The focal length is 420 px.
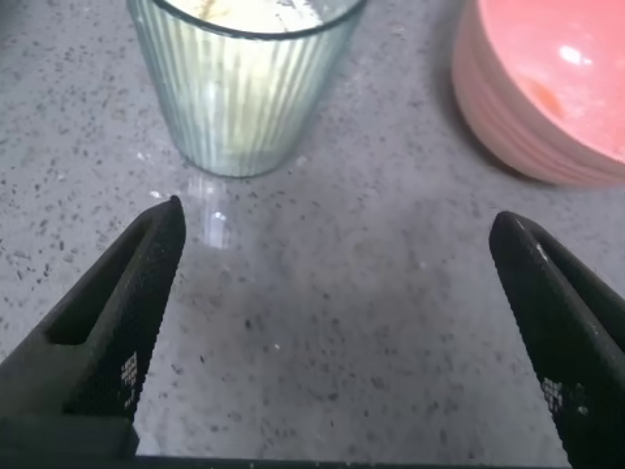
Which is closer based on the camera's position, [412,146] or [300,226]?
[300,226]

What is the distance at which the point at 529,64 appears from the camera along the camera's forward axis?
0.273 metres

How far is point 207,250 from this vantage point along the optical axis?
0.203 metres

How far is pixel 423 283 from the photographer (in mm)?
223

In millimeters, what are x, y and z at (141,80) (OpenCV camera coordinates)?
(-92, -83, 224)

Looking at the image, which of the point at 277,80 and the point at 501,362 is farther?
the point at 501,362

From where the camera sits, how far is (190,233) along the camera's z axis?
0.204 meters

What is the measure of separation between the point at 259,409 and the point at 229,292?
2.14 inches

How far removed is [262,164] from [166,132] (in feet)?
0.187

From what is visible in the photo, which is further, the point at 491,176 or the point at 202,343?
the point at 491,176

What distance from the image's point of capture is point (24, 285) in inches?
7.10

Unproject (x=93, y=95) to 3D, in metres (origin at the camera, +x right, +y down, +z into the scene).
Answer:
(-0.113, -0.072, 0.215)

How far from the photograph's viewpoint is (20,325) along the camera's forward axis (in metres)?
0.175

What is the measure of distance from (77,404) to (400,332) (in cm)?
16.9

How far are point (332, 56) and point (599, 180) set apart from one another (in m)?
0.147

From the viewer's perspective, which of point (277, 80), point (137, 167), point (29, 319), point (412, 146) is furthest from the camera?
point (412, 146)

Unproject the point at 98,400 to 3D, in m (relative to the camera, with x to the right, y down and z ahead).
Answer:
(-0.037, 0.029, 0.071)

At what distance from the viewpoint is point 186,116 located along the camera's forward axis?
166 mm

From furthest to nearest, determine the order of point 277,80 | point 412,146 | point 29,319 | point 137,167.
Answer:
1. point 412,146
2. point 137,167
3. point 29,319
4. point 277,80

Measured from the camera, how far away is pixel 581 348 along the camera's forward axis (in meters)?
0.084

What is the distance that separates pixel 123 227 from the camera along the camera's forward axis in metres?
0.197

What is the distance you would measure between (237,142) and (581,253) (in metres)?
0.210

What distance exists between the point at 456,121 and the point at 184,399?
216 mm
